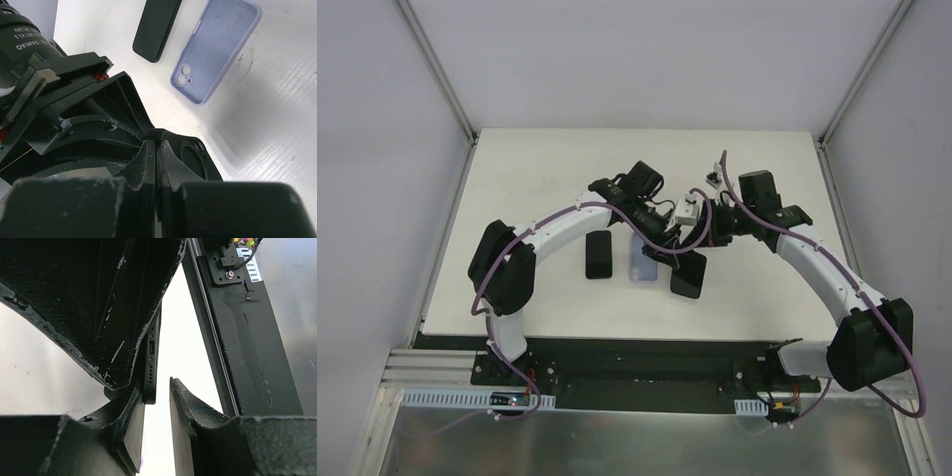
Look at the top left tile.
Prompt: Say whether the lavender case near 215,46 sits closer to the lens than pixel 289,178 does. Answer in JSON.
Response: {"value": false}

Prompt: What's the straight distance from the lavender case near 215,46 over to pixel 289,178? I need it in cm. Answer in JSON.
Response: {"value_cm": 19.8}

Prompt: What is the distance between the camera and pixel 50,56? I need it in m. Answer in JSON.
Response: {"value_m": 0.114}

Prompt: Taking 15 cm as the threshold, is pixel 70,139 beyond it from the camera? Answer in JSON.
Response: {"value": false}

